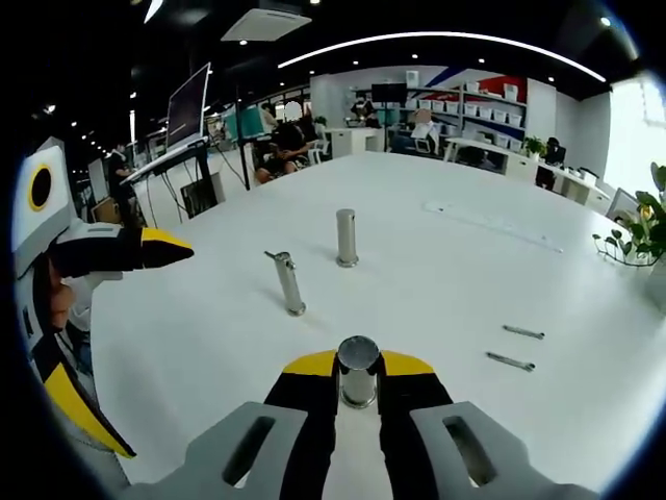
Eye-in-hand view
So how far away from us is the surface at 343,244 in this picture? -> Around 9.6 inches.
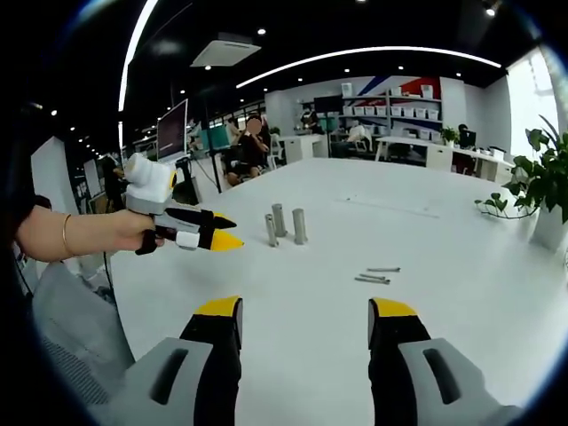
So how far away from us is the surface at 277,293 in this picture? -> Around 9.7 inches.
